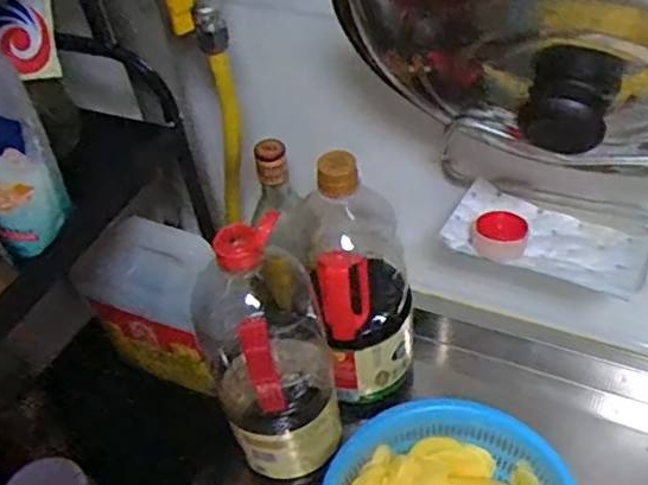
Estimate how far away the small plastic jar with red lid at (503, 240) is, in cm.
57.1
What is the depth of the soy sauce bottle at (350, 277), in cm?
66.4
